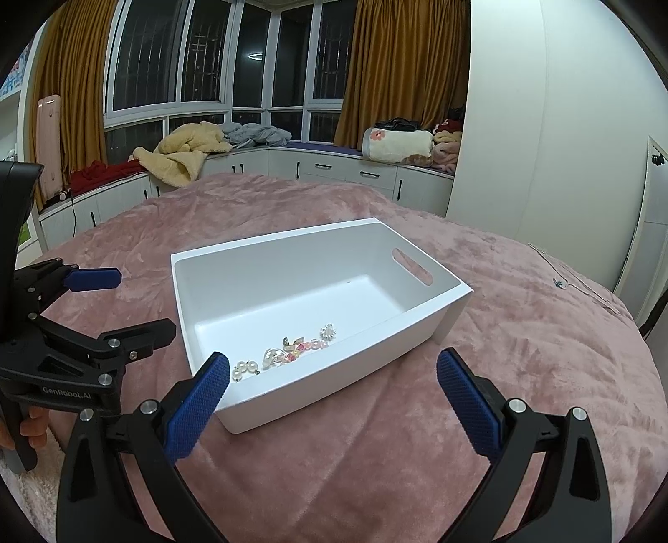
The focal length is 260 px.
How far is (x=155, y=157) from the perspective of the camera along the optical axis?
3.590ft

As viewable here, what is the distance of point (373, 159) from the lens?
1.516m

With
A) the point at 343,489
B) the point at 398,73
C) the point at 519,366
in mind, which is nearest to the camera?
the point at 343,489

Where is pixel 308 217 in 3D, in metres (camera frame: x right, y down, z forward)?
(-0.053, -0.122, 0.509)

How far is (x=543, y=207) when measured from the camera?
3.019ft

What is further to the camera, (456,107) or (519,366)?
(456,107)

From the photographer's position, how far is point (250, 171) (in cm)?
179.8

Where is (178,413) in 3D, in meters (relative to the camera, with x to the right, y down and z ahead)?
(-0.051, 0.045, 0.065)

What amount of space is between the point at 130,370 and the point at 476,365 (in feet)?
1.412

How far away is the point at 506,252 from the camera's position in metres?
0.574

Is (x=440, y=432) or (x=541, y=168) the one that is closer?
(x=440, y=432)

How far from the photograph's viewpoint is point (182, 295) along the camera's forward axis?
0.225 meters

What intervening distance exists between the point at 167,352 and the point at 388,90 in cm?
223.9

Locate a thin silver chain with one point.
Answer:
(560, 281)

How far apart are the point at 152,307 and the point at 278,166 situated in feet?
6.102

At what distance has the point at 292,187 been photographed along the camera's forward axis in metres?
0.771

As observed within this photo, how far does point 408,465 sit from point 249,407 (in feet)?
0.517

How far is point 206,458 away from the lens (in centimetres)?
16.8
